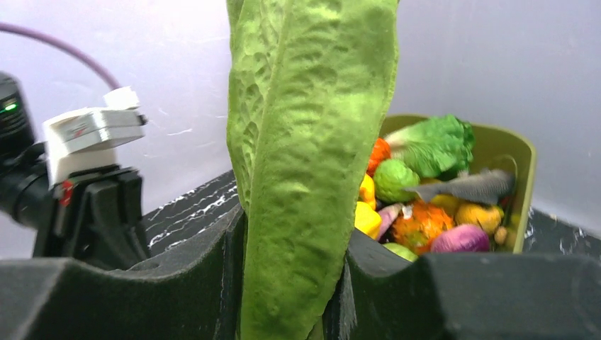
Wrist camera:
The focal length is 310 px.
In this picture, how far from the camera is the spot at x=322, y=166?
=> 8.2cm
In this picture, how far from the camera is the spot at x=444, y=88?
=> 65.8cm
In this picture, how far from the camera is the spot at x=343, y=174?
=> 8.2cm
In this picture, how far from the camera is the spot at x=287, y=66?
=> 8.2cm
